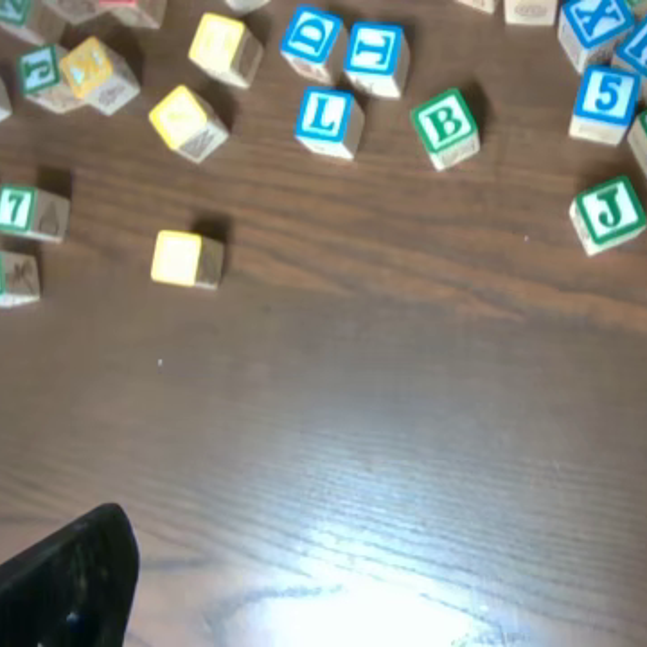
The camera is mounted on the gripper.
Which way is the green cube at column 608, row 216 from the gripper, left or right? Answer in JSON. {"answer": "right"}
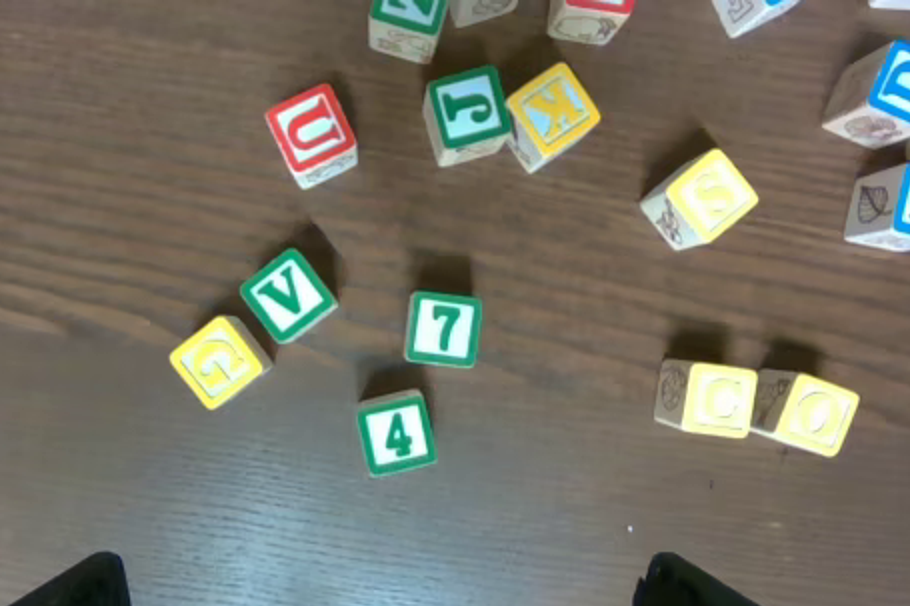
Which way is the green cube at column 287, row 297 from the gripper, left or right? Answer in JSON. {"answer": "left"}
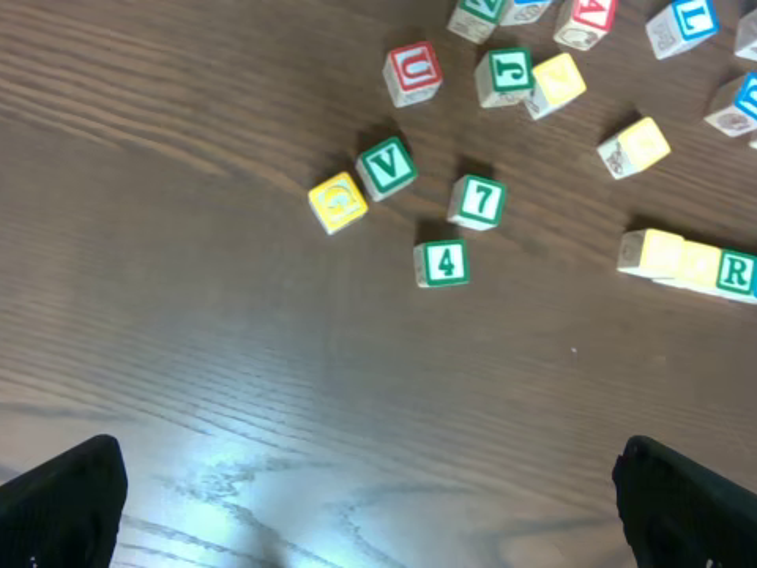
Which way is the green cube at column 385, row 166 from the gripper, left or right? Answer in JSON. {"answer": "right"}
